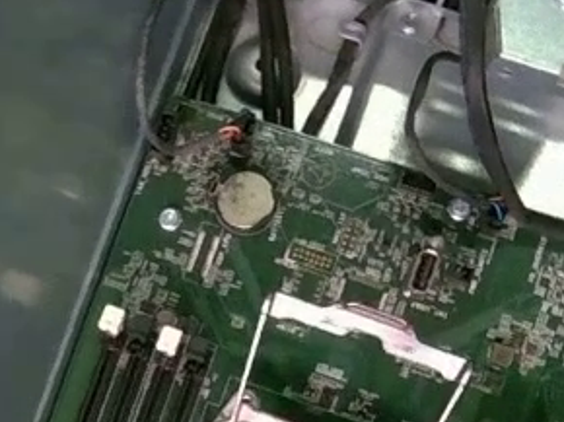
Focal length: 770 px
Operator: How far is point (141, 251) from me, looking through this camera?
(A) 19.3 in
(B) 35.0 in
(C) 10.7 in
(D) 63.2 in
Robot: C
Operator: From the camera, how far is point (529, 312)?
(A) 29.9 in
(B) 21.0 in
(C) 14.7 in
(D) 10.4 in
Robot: D
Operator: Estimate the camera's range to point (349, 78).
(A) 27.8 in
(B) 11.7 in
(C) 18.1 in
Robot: B
